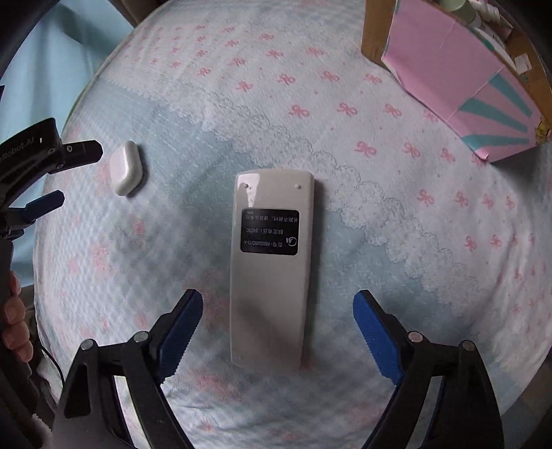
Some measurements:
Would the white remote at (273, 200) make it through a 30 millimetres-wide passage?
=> Nope
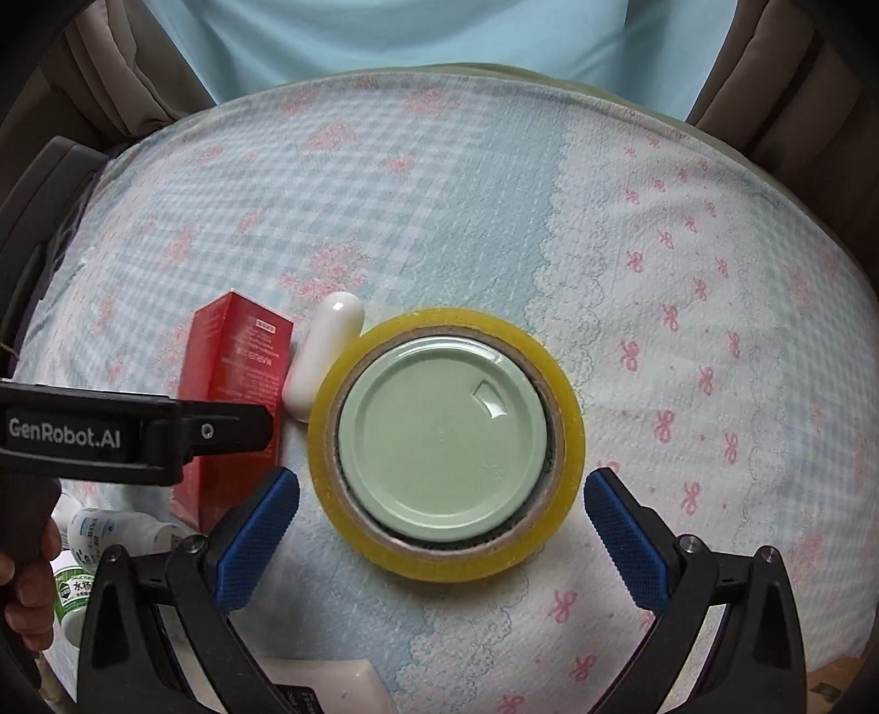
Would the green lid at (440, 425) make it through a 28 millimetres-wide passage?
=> Nope
